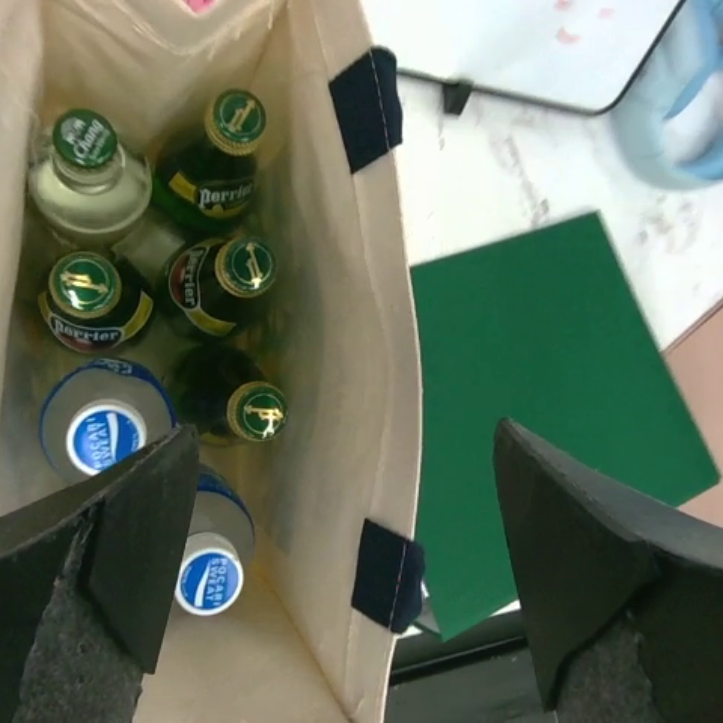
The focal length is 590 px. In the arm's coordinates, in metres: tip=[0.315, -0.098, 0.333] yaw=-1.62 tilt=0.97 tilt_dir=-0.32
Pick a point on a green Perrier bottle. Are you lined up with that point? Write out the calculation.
Green Perrier bottle: pixel (213, 285)
Where the gripper would land if lowered vertically: (240, 415)
Gap right in the image: about -0.008 m
Gap up in the image: about 0.066 m
Image right, in the arm's axes = (cos(yaw), sin(yaw)) = (cos(-1.62), sin(-1.62)) = (-0.049, -0.999)
Image up, in the arm's axes = (-sin(yaw), cos(yaw)) = (0.999, -0.049)
Move = gap right * image right + gap up * image up = -0.008 * (-0.049, -0.999) + 0.066 * (0.999, -0.049) = (0.066, 0.005) m
New position = tip + move = (0.315, -0.098) + (0.066, 0.005) = (0.381, -0.093) m
Distance to move = sqrt(0.066^2 + 0.005^2) = 0.066 m
Lined up (within 0.02 m)? 0.066 >= 0.02, so no
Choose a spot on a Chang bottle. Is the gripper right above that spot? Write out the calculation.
Chang bottle: pixel (89, 187)
Where the gripper would land if lowered vertically: (240, 415)
Gap right in the image: about -0.069 m
Gap up in the image: about 0.113 m
Image right, in the arm's axes = (cos(yaw), sin(yaw)) = (cos(-1.62), sin(-1.62)) = (-0.049, -0.999)
Image up, in the arm's axes = (-sin(yaw), cos(yaw)) = (0.999, -0.049)
Move = gap right * image right + gap up * image up = -0.069 * (-0.049, -0.999) + 0.113 * (0.999, -0.049) = (0.116, 0.063) m
New position = tip + move = (0.315, -0.098) + (0.116, 0.063) = (0.431, -0.035) m
Distance to move = sqrt(0.116^2 + 0.063^2) = 0.132 m
Lined up (within 0.02 m)? 0.132 >= 0.02, so no
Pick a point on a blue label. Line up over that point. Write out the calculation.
Blue label: pixel (210, 579)
Where the gripper would land if lowered vertically: (240, 415)
Gap right in the image: about -0.017 m
Gap up in the image: about -0.068 m
Image right, in the arm's axes = (cos(yaw), sin(yaw)) = (cos(-1.62), sin(-1.62)) = (-0.049, -0.999)
Image up, in the arm's axes = (-sin(yaw), cos(yaw)) = (0.999, -0.049)
Move = gap right * image right + gap up * image up = -0.017 * (-0.049, -0.999) + (-0.068) * (0.999, -0.049) = (-0.067, 0.020) m
New position = tip + move = (0.315, -0.098) + (-0.067, 0.020) = (0.248, -0.078) m
Distance to move = sqrt((-0.067)^2 + 0.020^2) = 0.070 m
Already lined up (within 0.02 m)? 0.070 >= 0.02, so no
